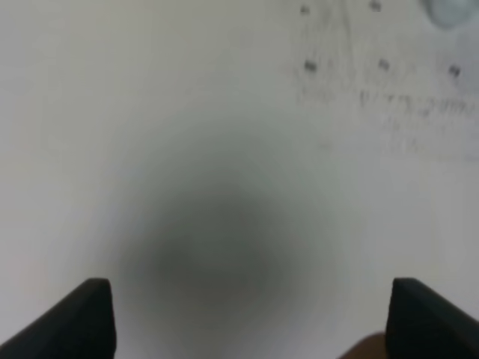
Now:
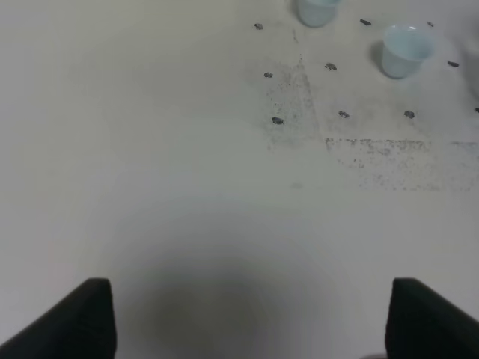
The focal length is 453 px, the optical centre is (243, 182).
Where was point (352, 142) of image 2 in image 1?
[390, 98]
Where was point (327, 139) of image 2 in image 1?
[362, 92]
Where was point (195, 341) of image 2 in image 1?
[206, 299]
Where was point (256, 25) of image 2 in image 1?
out of view
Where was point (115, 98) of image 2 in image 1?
[134, 24]
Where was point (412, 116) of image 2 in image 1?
[457, 73]
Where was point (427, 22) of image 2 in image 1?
out of view
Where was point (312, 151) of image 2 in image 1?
[345, 105]
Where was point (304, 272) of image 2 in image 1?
[324, 237]
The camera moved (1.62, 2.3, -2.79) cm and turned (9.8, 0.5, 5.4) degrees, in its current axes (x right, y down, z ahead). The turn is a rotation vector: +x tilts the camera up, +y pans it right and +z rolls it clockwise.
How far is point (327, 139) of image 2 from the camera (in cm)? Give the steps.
In image 1: (362, 92)
Lens distortion: small
With the camera's turn undone = (362, 92) rotated by (-9.8, -0.5, -5.4) degrees = (350, 160)
Parallax in x = 350 − 327 = 23 px
Pixels from centre = 350 − 243 = 107 px
Depth = (focal length × move right − pixels from centre × move ahead) ÷ parallax = (453 × 1.62 − 107 × (-2.79)) ÷ 23 = (733.86 − (-298.53)) ÷ 23 = 1032.39 ÷ 23 = 44.9 cm
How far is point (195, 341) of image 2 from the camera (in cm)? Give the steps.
In image 1: (206, 299)
Lens distortion: small
With the camera's turn undone = (206, 299) rotated by (-9.8, -0.5, -5.4) degrees = (215, 390)
Parallax in y = 390 − 341 = 49 px
Pixels from centre = 390 − 182 = 208 px
Depth = (focal length × move down − pixels from centre × move ahead) ÷ parallax = (453 × 2.3 − 208 × (-2.79)) ÷ 49 = (1041.9 − (-580.32)) ÷ 49 = 1622.22 ÷ 49 = 33.1 cm
